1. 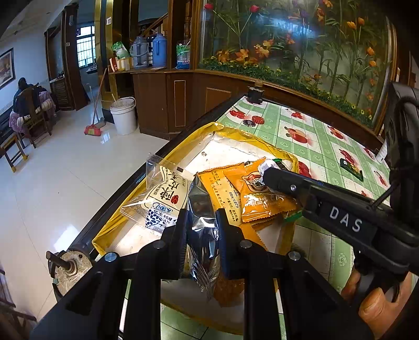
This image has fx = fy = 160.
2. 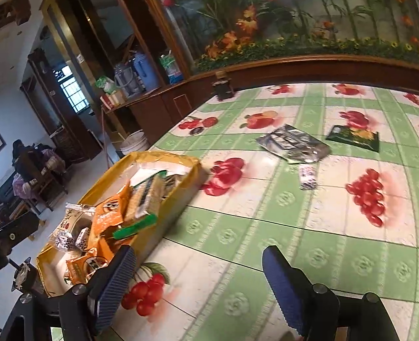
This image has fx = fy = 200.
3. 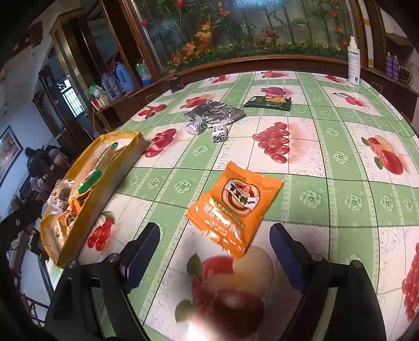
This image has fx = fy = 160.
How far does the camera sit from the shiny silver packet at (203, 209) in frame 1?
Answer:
12 cm
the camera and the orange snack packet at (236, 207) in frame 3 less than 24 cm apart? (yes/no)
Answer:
yes
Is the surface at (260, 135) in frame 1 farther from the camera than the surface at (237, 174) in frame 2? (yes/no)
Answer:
yes
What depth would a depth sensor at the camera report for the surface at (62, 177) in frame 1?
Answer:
118 cm
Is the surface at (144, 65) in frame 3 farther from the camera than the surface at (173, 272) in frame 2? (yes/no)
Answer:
yes
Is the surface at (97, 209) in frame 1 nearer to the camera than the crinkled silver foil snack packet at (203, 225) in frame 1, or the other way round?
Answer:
the crinkled silver foil snack packet at (203, 225) in frame 1
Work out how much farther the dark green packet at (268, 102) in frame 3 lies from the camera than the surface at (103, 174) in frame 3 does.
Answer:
7 cm
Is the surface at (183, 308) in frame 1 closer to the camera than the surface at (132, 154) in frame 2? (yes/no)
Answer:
yes
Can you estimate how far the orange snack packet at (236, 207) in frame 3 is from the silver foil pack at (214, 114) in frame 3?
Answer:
18 cm
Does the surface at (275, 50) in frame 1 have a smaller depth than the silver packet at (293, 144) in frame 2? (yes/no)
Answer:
no
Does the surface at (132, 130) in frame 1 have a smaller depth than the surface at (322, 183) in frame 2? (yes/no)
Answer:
no
